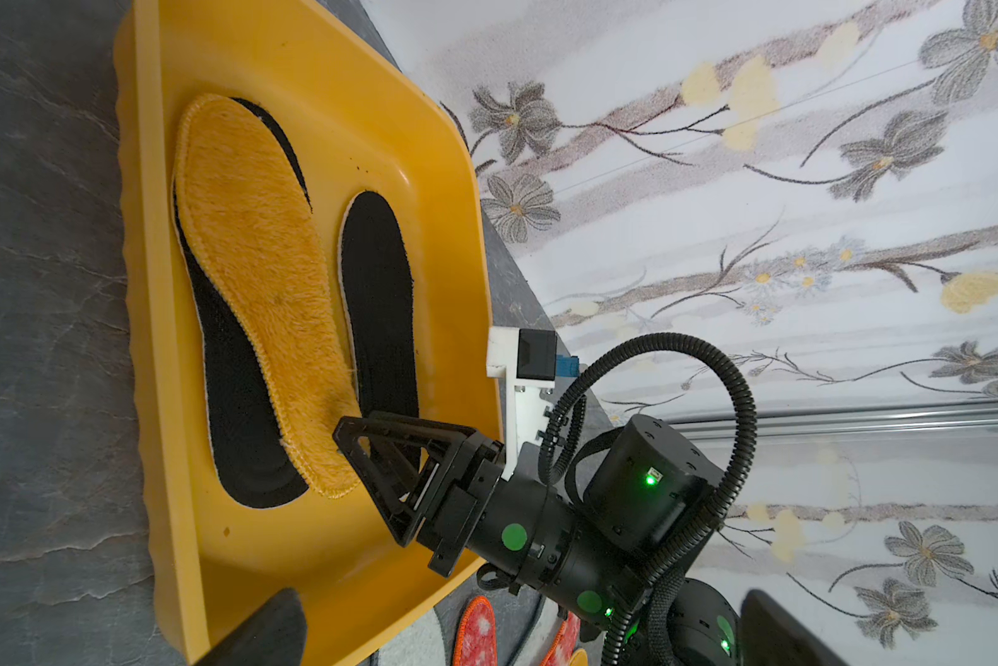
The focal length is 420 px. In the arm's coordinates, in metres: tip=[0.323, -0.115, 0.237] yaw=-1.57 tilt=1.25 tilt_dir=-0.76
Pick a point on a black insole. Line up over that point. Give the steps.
Black insole: pixel (230, 408)
Going straight down, the gripper lands at: (77, 564)
Offset right in the picture ≈ 0.043 m
Offset up in the picture ≈ 0.074 m
Picture right, in the arm's axes = (cos(yaw), sin(yaw)) = (cos(-1.57), sin(-1.57)) = (0.001, -1.000)
Picture up, in the arm's axes = (-sin(yaw), cos(yaw)) = (1.000, 0.001)
Move = offset right × picture right + offset up × picture up = 0.043 × (0.001, -1.000) + 0.074 × (1.000, 0.001) = (0.074, -0.043) m
Goal = tip + move = (0.323, -0.115) + (0.074, -0.043) = (0.397, -0.158) m
Distance to move = √(0.074² + (-0.043)²) = 0.086 m
Lined up before moving (within 0.02 m)? 0.086 ≥ 0.02, so no
